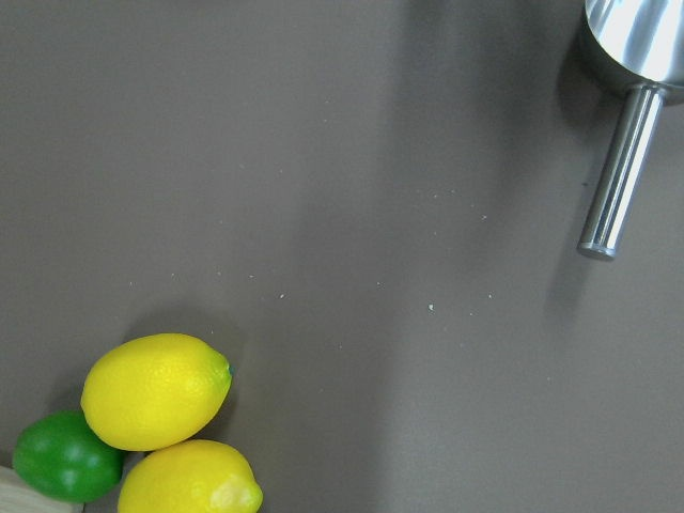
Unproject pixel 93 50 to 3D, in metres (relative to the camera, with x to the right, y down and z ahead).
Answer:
(-0.180, -0.147, 0.355)

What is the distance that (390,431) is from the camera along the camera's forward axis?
0.320m

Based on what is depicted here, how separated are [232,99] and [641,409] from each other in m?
0.329

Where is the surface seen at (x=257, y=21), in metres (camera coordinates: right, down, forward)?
(-0.059, -0.160, 0.338)

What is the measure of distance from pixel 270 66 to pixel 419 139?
113mm

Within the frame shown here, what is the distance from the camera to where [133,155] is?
0.349m

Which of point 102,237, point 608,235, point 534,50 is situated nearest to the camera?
point 608,235

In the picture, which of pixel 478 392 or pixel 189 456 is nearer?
pixel 189 456

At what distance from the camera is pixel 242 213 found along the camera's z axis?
0.337 metres

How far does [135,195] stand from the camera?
1.142 ft

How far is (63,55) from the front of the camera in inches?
14.09

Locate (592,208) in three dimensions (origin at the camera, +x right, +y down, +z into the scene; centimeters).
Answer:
(13.0, -2.4, 25.7)

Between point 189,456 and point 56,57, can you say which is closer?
point 189,456

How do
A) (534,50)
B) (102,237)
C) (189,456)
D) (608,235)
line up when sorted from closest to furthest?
(608,235) → (189,456) → (534,50) → (102,237)

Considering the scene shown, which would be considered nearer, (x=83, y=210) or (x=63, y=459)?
(x=63, y=459)

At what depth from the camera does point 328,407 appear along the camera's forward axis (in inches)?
12.84

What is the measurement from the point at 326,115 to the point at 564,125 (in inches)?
5.98

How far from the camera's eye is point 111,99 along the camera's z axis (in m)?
0.352

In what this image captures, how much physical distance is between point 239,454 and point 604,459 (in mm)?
224

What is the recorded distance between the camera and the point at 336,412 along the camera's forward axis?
0.325 meters

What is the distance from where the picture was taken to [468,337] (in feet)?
1.034

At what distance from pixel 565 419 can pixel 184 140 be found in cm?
31.0

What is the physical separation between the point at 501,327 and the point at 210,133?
0.234 metres
